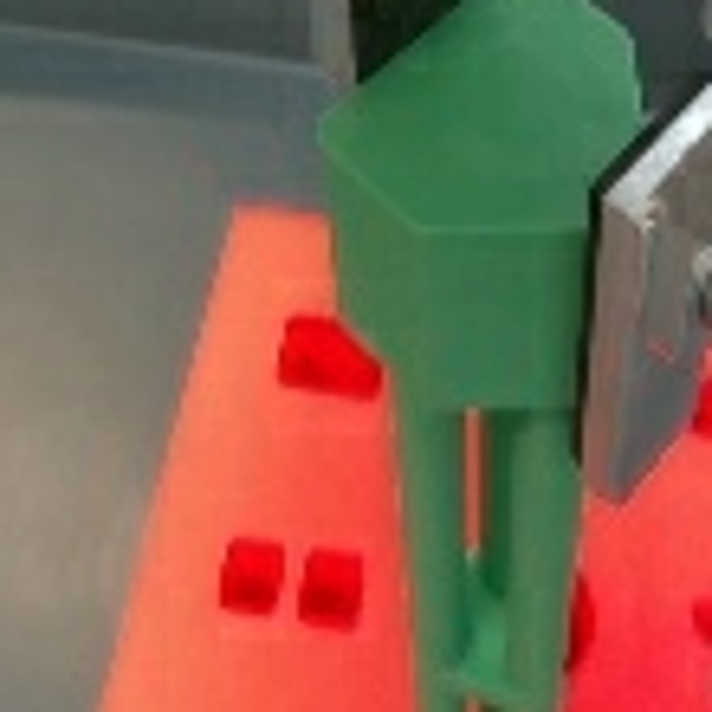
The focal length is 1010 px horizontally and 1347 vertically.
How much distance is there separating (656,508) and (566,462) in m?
0.174

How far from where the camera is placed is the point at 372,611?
29.8 cm

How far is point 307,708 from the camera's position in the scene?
28.3 cm

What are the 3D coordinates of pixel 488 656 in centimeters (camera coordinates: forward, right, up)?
(19.3, 2.6, -4.4)

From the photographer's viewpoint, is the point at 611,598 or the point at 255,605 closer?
the point at 611,598

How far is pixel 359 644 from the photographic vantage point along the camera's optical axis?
0.960 feet

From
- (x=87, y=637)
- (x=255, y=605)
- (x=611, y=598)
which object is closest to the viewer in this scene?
(x=611, y=598)

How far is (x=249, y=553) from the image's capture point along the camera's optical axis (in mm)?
316

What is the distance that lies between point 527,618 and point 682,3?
0.326 metres

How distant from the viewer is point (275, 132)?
482 mm

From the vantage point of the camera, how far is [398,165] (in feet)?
0.430

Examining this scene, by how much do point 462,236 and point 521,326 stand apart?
14mm

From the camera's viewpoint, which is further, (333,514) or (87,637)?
(87,637)

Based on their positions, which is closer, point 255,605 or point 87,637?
point 255,605

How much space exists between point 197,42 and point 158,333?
136 mm

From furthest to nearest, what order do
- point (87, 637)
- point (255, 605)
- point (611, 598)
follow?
point (87, 637), point (255, 605), point (611, 598)

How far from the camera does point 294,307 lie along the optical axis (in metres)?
0.360

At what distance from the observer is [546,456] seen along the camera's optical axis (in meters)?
0.151

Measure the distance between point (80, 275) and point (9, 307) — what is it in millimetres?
30

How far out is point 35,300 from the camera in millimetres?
434

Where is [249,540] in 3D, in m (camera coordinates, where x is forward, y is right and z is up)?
(0.313, -0.032, -0.043)

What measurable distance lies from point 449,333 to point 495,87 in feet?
0.084

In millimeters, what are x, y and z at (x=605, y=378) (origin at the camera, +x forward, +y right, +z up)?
(128, 32, -2)
